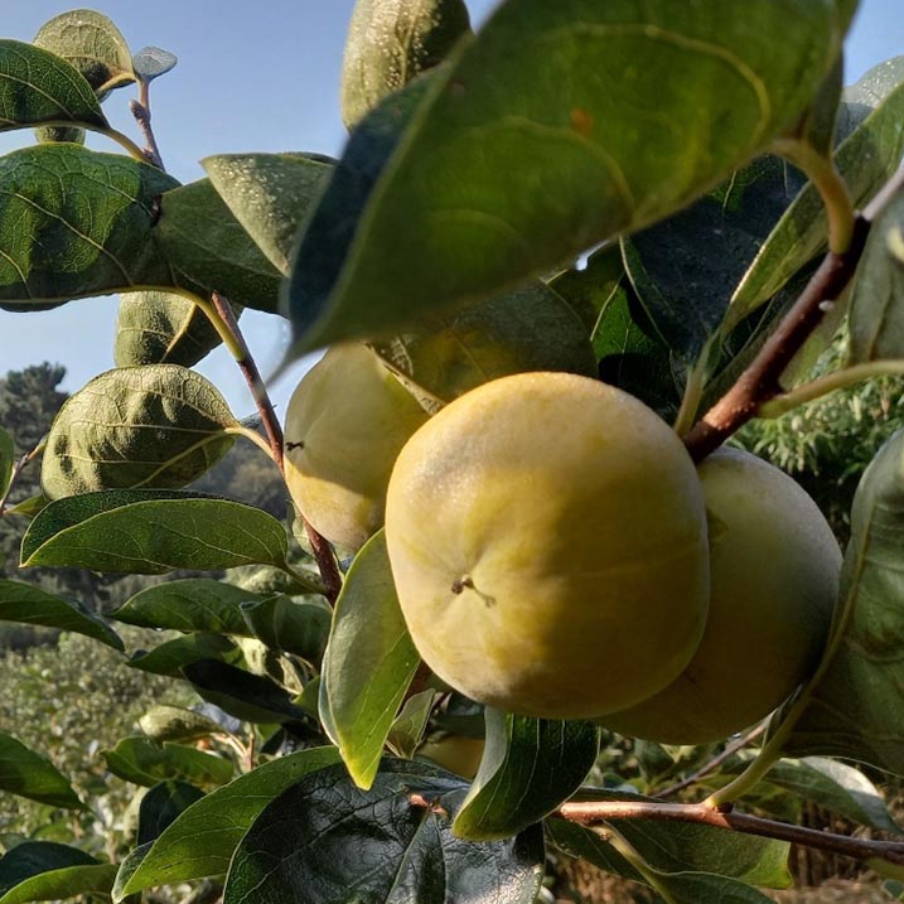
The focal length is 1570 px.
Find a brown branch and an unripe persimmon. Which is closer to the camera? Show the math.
Brown branch: pixel (278, 441), depth ≈ 48.1 cm
Unripe persimmon: pixel (550, 547), depth ≈ 32.5 cm
Depths: 32.5 < 48.1
Closer: unripe persimmon
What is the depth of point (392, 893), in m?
0.420
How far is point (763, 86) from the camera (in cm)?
28.1
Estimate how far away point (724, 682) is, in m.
0.365
